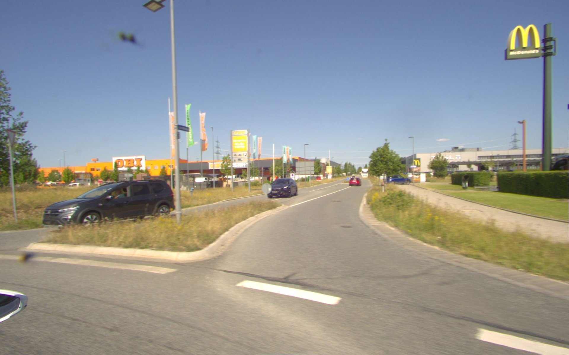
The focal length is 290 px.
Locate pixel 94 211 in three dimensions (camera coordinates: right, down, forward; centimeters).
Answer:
(-638, 91, 973)

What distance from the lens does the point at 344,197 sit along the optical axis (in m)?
24.1

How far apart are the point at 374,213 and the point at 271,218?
16.9 feet

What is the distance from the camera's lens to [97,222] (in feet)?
26.4

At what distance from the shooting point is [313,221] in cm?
1130

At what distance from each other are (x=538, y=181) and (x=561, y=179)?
265 centimetres

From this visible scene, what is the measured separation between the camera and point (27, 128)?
25.4 meters

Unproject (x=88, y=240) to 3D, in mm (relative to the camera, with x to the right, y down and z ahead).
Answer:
(-4653, 1317, 6907)

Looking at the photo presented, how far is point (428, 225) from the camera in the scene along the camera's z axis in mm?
8560

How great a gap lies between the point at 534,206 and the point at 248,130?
27.5 m

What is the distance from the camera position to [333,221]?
36.5 feet

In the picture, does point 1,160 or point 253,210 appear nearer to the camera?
point 253,210

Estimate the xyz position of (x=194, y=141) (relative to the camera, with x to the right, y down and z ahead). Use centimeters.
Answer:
(-986, -435, 3168)

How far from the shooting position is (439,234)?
8.12 metres

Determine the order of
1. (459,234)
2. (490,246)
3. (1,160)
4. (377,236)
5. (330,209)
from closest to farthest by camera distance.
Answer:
(490,246) → (459,234) → (377,236) → (330,209) → (1,160)

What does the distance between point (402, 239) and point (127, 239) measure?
22.9 feet

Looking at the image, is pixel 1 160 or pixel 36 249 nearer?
pixel 36 249

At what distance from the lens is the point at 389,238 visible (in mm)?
8082

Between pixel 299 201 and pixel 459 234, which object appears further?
pixel 299 201

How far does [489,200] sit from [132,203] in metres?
18.5

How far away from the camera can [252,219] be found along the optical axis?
445 inches

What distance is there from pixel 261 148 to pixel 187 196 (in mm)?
36504

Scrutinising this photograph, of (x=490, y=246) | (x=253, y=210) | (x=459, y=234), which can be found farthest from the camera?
(x=253, y=210)
